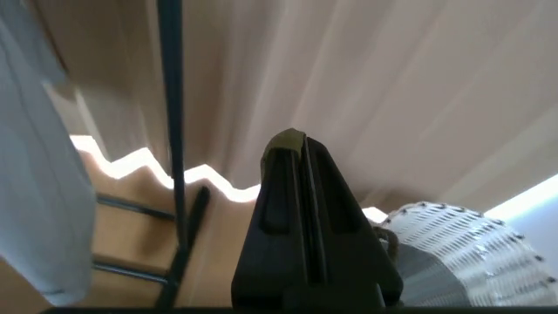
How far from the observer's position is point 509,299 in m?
0.46

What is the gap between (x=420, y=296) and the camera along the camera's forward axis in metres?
0.62

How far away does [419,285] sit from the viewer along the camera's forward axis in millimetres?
623

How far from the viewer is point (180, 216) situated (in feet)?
1.89

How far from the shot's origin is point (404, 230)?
57.6 cm

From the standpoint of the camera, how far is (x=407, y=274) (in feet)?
2.12

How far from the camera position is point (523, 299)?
1.436ft

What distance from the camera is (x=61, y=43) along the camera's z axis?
1.768ft

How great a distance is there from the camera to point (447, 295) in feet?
1.85
